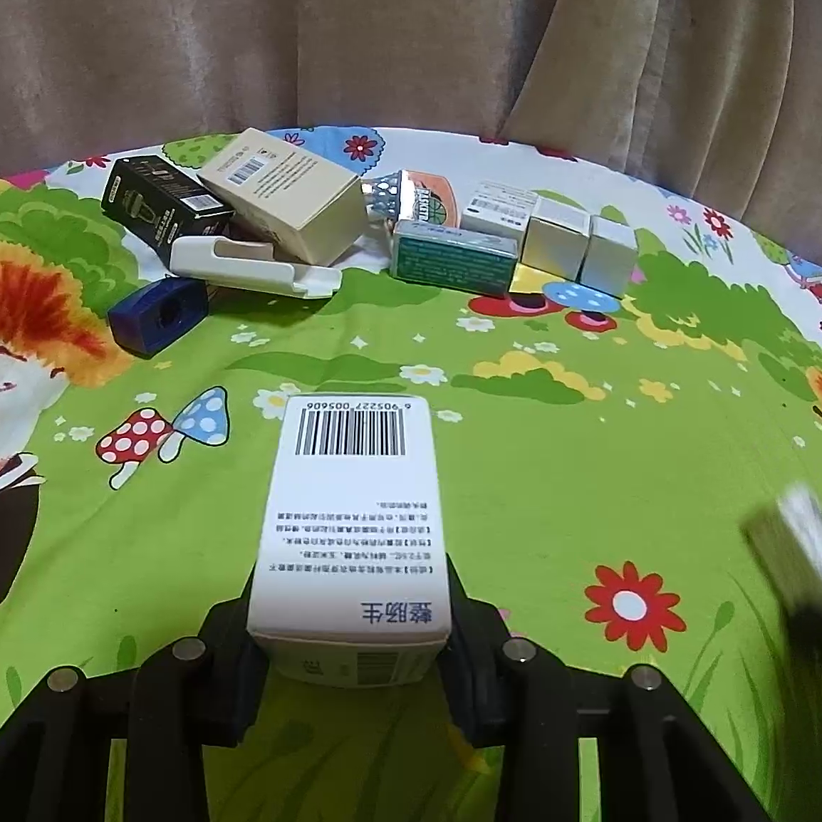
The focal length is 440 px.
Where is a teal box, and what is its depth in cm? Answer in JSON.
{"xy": [451, 259], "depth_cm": 22.3}
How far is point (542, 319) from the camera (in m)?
0.220
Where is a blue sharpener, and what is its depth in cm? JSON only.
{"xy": [159, 313], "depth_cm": 19.7}
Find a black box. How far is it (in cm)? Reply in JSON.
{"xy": [159, 202], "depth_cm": 21.1}
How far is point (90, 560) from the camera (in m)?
0.127
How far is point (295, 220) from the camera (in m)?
0.207
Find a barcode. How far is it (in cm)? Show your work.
Position in the image: (352, 432)
Endpoints: (299, 431), (404, 431)
Span in the image = 404 − 299 = 105 px
True span ≈ 2.6 cm
Distance = focal length × true span / span in the image = 440 × 2.6 / 105 = 10.9 cm
